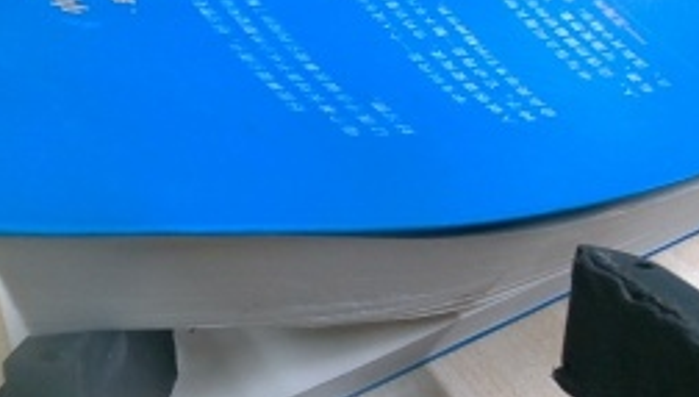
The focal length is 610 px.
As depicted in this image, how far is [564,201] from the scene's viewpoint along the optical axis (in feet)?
0.32

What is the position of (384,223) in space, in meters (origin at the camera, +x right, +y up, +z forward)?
(0.004, -0.003, 0.076)

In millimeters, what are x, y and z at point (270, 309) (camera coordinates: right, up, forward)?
(-11, -15, 82)

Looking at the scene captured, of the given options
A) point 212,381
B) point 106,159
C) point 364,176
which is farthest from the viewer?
point 212,381

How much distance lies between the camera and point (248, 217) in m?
0.07

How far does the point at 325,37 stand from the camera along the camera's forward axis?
0.404ft

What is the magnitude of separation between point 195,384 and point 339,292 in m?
0.05

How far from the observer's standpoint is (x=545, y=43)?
140 millimetres

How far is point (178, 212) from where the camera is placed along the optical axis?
66mm

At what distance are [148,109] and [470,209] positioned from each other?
0.05 metres

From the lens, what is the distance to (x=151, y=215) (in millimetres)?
64

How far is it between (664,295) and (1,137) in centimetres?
8.3

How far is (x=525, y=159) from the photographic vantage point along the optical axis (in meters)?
0.11

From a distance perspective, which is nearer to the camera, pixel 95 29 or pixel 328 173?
pixel 328 173

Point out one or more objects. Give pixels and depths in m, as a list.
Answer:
- book [356, 68]: 0.119 m

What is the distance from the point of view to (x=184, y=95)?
8.2cm

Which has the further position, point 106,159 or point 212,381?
point 212,381

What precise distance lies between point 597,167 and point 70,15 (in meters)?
0.10
